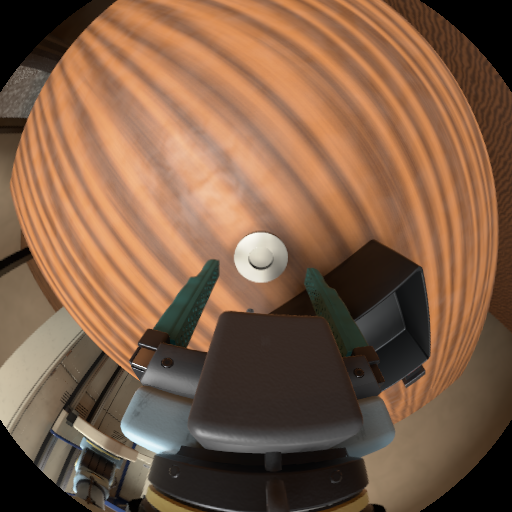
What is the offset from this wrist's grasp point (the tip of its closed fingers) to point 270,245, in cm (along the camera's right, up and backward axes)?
(0.9, 2.6, -3.0)

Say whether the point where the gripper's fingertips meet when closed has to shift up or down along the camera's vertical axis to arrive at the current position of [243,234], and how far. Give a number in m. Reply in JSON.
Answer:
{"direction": "up", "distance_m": 0.039}

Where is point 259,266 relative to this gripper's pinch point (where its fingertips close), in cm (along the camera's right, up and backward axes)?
(-0.2, 0.2, -4.8)

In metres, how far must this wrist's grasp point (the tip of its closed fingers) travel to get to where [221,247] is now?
0.066

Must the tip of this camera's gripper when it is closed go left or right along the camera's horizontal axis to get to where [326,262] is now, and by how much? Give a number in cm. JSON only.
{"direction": "right", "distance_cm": 7.9}

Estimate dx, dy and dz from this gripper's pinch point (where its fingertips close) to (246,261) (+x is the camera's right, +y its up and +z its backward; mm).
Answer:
(-17, 9, -37)

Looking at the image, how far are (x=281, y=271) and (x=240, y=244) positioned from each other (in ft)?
0.184

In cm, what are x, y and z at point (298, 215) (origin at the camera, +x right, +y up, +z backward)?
(4.6, 4.4, -19.3)

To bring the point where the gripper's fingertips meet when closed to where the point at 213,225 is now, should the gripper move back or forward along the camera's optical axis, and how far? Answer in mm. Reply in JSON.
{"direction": "forward", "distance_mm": 32}

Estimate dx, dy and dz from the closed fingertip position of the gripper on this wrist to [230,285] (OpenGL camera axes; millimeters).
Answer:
(-38, -22, -58)

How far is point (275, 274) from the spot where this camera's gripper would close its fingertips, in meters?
0.045

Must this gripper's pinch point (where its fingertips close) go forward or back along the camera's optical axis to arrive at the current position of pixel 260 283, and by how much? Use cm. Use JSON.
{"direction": "forward", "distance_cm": 5.6}

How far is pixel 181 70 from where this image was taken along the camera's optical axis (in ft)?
0.421

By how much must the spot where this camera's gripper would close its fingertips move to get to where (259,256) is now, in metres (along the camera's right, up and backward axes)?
(-0.002, 0.014, -0.043)

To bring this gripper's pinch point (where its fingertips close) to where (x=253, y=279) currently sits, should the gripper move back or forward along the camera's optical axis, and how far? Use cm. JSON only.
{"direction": "forward", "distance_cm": 4.5}

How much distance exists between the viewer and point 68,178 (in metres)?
0.173

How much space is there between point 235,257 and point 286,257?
0.057 meters

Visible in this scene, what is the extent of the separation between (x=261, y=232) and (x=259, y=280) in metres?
0.057

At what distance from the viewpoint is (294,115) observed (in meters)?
0.153

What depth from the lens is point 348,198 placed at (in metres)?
0.183
